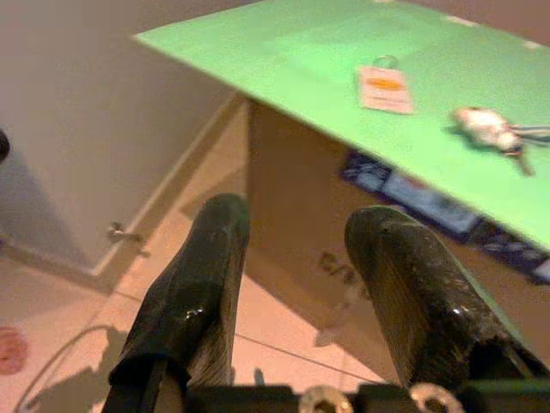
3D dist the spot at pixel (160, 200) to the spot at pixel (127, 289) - 9.1 in.
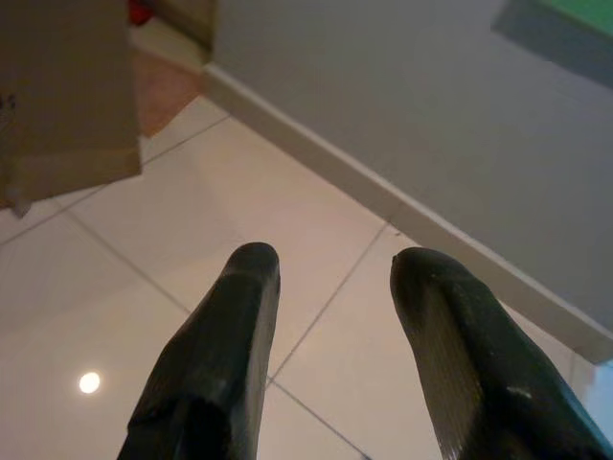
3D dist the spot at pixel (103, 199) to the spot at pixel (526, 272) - 39.5 in.
